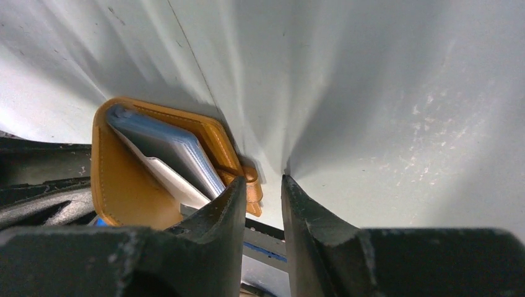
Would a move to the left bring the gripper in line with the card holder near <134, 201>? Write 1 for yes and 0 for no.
1
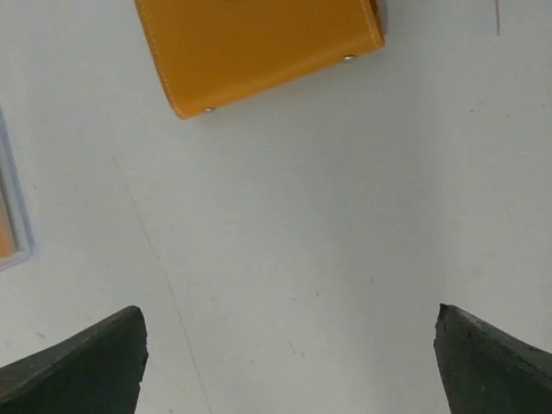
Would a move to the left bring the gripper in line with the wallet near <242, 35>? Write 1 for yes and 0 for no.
1
